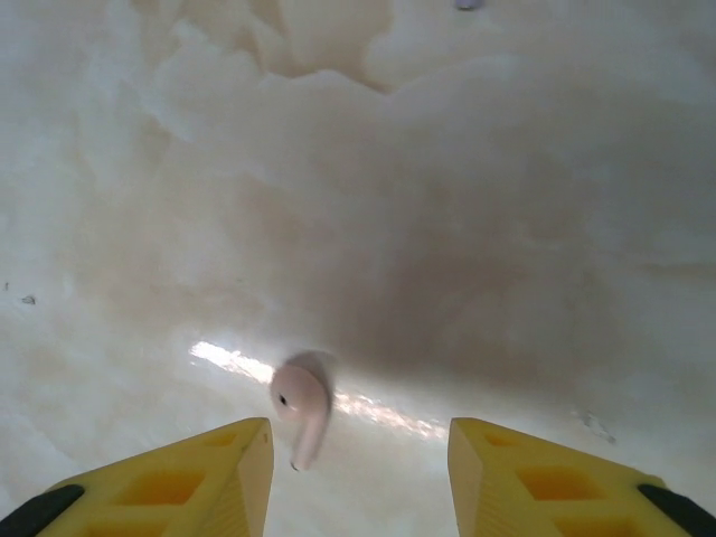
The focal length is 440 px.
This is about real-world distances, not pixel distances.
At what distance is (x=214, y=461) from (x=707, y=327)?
0.389ft

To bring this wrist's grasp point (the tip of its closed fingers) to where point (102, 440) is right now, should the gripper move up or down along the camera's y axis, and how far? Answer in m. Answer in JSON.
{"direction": "down", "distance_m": 0.022}

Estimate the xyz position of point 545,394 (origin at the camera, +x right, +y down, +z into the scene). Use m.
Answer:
(0.051, 0.033, 0.119)

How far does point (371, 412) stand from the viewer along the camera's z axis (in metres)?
0.130

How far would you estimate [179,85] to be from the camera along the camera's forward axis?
0.125m

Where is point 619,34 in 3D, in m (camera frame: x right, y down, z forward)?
(0.062, -0.057, 0.103)

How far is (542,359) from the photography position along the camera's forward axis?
0.118 metres

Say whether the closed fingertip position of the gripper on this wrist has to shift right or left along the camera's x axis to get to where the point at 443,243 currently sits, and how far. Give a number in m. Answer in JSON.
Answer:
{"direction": "right", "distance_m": 0.022}

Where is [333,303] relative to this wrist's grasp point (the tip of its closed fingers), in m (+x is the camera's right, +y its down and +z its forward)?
(-0.008, -0.027, 0.033)

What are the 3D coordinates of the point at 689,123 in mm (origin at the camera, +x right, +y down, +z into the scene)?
(79, -35, 103)

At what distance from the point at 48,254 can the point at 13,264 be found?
1.5 centimetres

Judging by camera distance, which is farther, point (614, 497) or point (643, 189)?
point (643, 189)

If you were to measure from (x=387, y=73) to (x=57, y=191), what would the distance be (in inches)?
4.28

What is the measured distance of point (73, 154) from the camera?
5.31 inches

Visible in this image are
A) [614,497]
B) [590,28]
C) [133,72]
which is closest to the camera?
[614,497]

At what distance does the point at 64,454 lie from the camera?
0.154 metres

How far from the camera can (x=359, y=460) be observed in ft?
0.435

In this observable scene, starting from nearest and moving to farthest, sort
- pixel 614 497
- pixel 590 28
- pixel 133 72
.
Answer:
pixel 614 497, pixel 590 28, pixel 133 72

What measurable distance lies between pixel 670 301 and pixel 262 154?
4.49 inches

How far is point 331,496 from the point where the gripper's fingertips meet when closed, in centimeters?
5.6

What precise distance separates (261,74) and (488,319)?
91 mm

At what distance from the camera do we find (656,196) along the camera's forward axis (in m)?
0.107

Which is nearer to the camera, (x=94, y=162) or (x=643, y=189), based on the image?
(x=643, y=189)

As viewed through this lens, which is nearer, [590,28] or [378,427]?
[590,28]

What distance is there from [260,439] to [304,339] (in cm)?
4.8

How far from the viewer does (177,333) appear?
0.138 m

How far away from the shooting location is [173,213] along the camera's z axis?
13.2 cm
